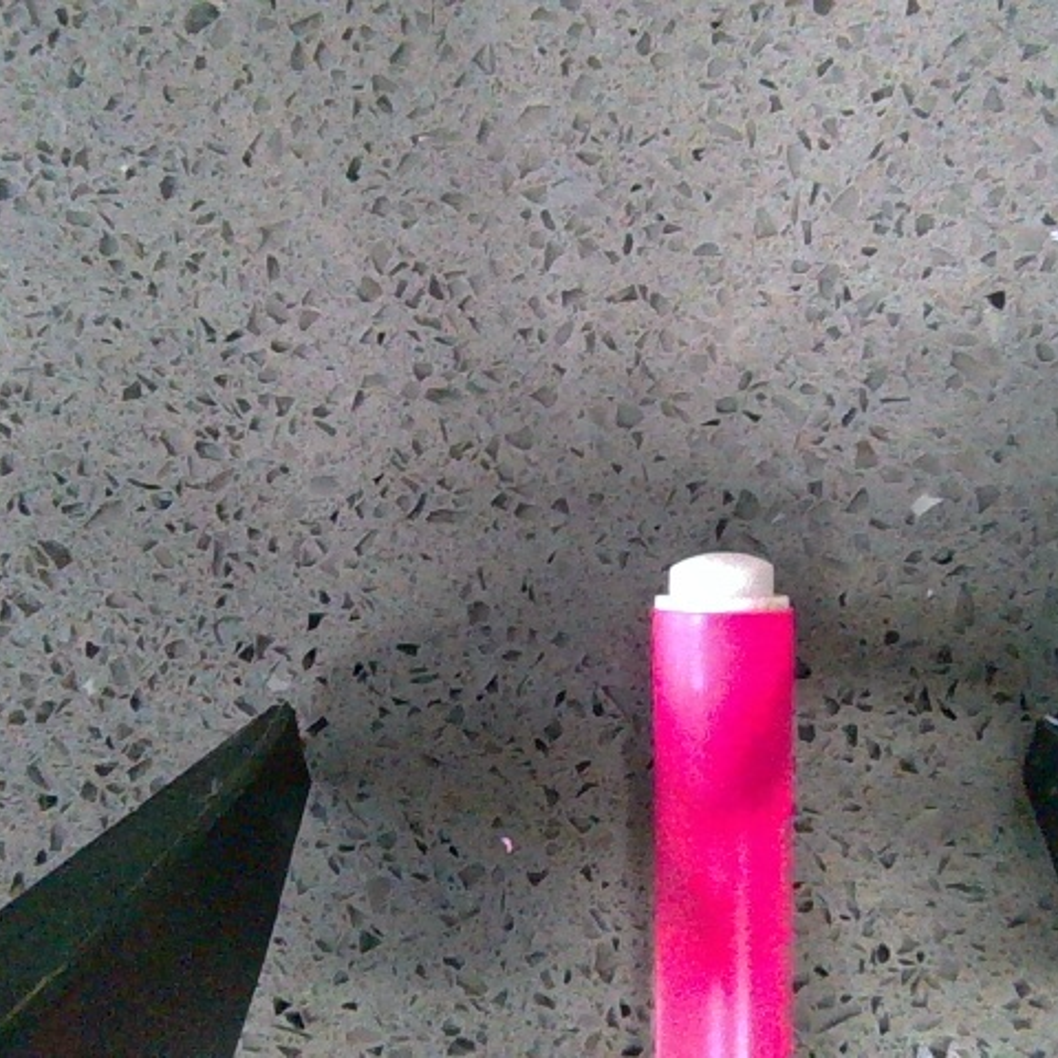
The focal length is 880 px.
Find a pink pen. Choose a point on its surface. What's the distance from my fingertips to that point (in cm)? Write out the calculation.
Where the fingertips would meet: pixel (645, 736), depth: about 10.0 cm
Pink pen: pixel (724, 629), depth: about 8.9 cm
Forward = object depth - fingertip depth = 8.9 - 10.0 = -1.1 cm
Right of the fingertips: about 0.7 cm
Down from the fingertips: about -1.3 cm
Total distance = sqrt(forward^2 + right^2 + down^2) = sqrt((-1.1)^2 + 0.7^2 + (-1.3)^2) = 1.8 cm
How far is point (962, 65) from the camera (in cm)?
10.2
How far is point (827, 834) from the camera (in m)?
0.100
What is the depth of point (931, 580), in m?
0.101
